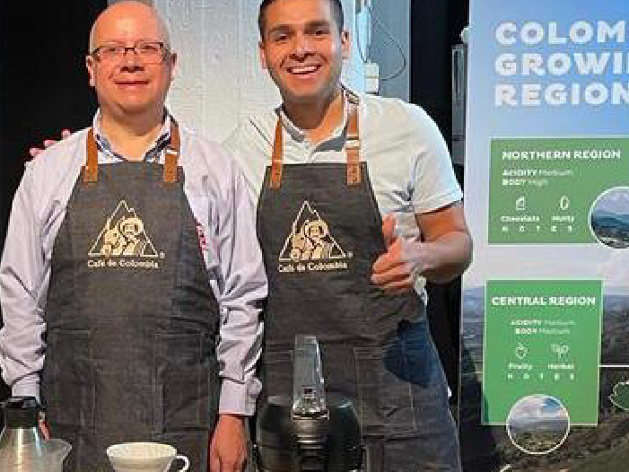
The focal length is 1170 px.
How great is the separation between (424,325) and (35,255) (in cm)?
98

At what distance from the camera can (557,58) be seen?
3.37 meters

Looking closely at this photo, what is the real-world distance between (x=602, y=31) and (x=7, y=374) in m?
1.88

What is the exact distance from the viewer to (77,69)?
3.54 metres

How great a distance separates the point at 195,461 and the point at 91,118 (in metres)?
1.34

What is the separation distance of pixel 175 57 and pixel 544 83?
45.8 inches

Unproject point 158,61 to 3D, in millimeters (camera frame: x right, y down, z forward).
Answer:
(-349, -391, 2597)

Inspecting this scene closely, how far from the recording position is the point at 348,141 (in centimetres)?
285

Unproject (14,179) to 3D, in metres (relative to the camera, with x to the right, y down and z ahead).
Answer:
(-0.94, -0.18, 3.59)

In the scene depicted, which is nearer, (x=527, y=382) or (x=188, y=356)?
(x=188, y=356)

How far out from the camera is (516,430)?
349cm

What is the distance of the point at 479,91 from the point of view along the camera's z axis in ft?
11.0

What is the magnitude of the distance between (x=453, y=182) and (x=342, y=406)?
1407 mm

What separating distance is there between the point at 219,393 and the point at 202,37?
139 cm

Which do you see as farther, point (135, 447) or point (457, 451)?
point (457, 451)

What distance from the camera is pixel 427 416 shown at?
288cm

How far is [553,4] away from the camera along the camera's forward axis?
3.36 meters

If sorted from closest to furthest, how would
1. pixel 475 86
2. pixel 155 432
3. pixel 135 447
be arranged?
pixel 135 447 < pixel 155 432 < pixel 475 86

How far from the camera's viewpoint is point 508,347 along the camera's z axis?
345 cm

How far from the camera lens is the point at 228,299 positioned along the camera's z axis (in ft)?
8.89

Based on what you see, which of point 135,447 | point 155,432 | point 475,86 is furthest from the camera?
point 475,86

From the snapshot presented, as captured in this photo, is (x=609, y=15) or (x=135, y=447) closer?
(x=135, y=447)

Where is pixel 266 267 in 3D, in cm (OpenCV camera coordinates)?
(-12, 8, 285)
